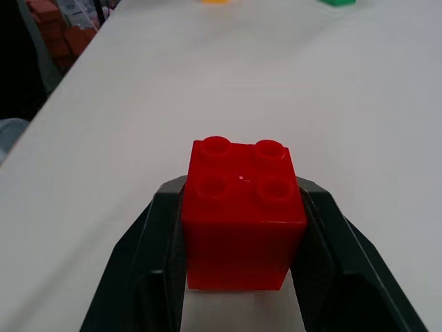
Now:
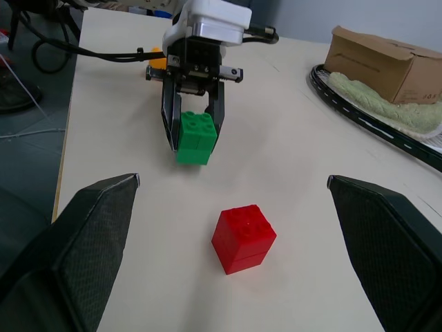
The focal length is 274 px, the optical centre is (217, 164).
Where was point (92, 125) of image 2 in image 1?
[103, 51]
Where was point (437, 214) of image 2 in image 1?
out of view
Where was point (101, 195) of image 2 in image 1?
on the gripper
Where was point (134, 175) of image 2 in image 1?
on the gripper
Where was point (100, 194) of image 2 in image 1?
on the gripper
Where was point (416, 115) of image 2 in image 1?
out of view
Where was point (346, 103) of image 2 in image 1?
out of view
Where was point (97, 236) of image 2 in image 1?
on the gripper
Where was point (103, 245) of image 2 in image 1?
on the gripper
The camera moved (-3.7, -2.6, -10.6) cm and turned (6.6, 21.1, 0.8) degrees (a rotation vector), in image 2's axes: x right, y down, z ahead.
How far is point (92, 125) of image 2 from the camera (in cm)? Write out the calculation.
Match in image 1: (103, 51)
Lens distortion: small
With the camera's turn undone = (103, 51) rotated by (-6.6, -21.1, -0.8) degrees = (-37, 65)
Parallax in x = -37 - 92 = -129 px
Pixels from centre = -37 - 217 = -254 px
Depth = (focal length × move right - pixels from centre × move ahead) / parallax = (274 × (-3.7) - (-254) × (-10.6)) / (-129) = (-1013.8 - 2692.4) / (-129) = -3706.2 / (-129) = 28.7 cm
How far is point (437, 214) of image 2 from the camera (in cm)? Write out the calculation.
Match in image 1: out of view, so can't triangulate
Estimated depth ≈ 29.8 cm
